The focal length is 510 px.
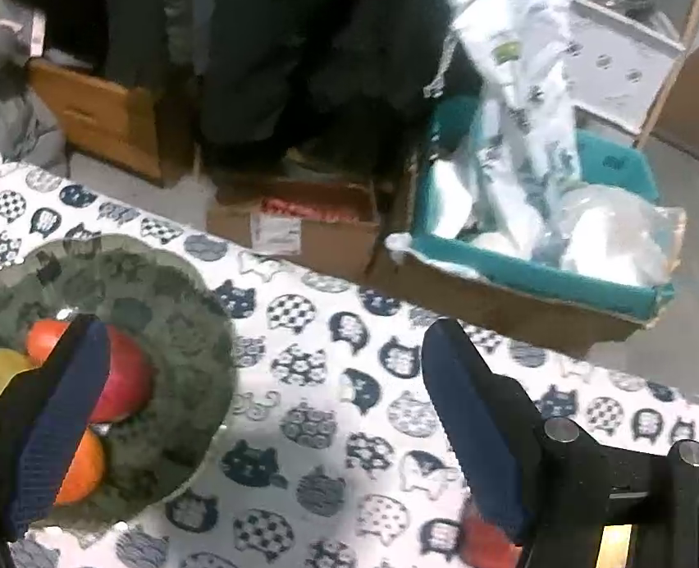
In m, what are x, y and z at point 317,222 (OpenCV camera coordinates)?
(-0.048, -0.093, 0.771)

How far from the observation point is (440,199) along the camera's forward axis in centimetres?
61.7

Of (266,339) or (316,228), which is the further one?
(316,228)

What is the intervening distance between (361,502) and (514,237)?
361 millimetres

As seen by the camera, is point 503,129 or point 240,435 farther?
point 503,129

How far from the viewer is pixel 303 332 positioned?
15.88 inches

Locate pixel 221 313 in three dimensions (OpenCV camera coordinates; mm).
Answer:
(-106, 26, 416)

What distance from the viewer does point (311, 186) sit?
842mm

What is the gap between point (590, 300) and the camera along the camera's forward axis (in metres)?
0.560

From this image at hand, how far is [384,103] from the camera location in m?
0.618

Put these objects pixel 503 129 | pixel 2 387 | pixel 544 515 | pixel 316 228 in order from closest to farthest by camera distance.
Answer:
1. pixel 544 515
2. pixel 2 387
3. pixel 503 129
4. pixel 316 228

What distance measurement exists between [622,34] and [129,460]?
77.4 centimetres

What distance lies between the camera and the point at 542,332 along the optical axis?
62.4 cm

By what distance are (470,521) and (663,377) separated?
0.837 meters

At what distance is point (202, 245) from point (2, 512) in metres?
0.396

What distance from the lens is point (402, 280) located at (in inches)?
23.78

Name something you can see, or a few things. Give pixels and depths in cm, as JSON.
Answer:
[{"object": "bowl", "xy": [163, 313], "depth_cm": 40.9}]

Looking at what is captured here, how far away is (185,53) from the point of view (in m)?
0.582
